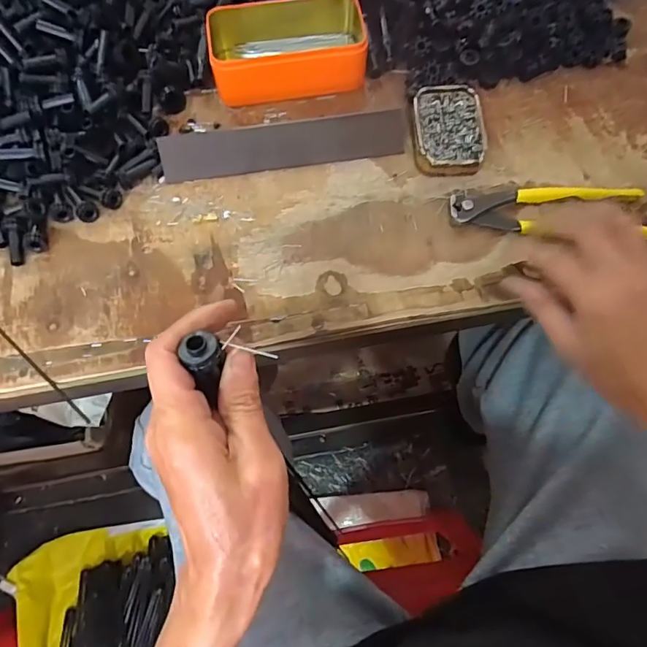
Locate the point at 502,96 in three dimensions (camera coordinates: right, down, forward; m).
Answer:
(0.172, -0.218, 0.459)

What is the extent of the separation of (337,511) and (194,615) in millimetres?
812

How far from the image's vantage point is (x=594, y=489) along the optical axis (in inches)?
16.25

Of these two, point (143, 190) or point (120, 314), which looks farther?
point (143, 190)

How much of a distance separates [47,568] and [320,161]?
3.173 ft

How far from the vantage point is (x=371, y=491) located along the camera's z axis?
1018mm

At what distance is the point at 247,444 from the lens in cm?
22.5

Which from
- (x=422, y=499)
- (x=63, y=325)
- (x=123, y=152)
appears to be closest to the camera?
(x=63, y=325)

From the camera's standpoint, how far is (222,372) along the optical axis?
238mm

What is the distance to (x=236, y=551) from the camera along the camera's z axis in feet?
0.74

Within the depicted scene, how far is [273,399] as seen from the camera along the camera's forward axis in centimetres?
108.2

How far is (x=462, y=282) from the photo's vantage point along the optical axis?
1.289 ft

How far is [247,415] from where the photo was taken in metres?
0.23

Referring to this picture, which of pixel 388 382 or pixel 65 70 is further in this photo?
pixel 388 382

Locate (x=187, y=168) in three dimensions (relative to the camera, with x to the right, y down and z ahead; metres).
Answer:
(-0.123, -0.140, 0.430)

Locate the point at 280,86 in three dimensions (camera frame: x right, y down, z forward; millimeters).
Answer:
(-41, -225, 453)

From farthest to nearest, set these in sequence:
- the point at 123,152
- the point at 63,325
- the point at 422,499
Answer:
the point at 422,499 → the point at 123,152 → the point at 63,325

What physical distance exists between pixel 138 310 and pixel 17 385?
10.6 centimetres

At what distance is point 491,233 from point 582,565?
29.5 centimetres

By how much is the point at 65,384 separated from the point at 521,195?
1.323ft

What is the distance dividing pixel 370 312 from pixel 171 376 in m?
0.20

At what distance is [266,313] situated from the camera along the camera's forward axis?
0.39 m

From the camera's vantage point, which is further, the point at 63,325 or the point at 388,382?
the point at 388,382
